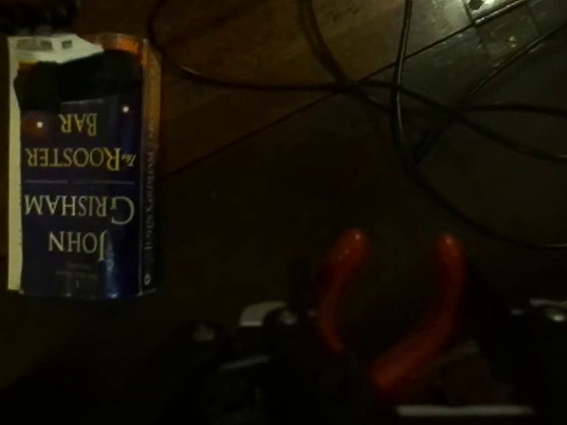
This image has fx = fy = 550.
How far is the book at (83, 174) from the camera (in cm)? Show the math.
Actual size ≈ 18.9 cm
Endpoints: (83, 297), (84, 36)
Size in pixels = √((84 − 83)² + (297 − 36)²) = 261 px
Distance = focal length × actual size ÷ size in pixels = 550 × 18.9 ÷ 261 = 39.8 cm
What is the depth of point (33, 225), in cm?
41.1
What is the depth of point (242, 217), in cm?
43.3
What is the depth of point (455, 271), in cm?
16.2
